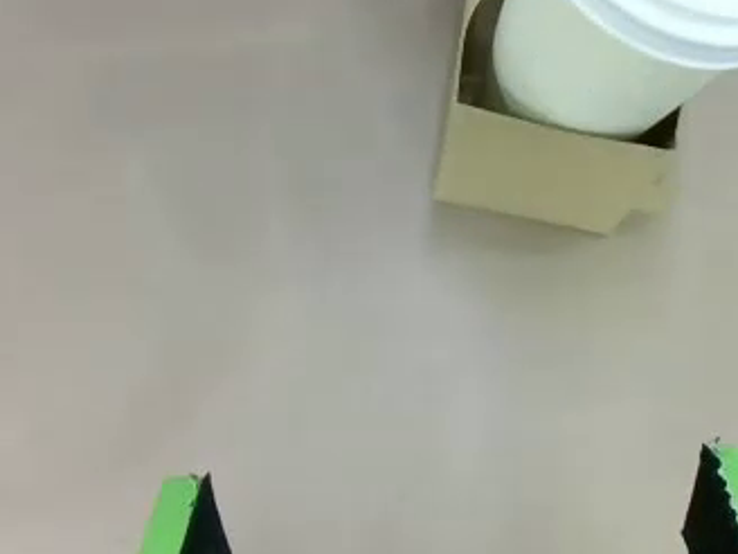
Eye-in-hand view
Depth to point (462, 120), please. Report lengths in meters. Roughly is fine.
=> ~0.29 meters.
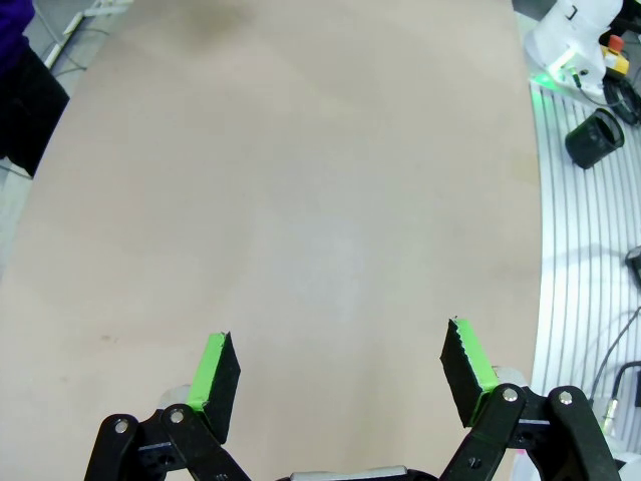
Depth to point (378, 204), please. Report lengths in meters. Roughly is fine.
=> ~0.37 meters.
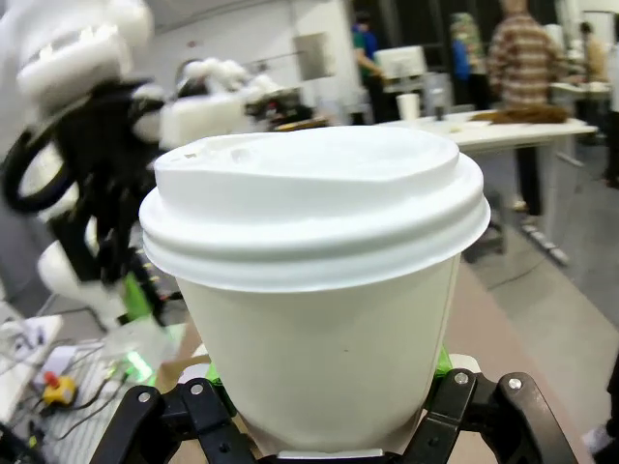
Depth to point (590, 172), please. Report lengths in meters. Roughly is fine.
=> ~2.82 meters.
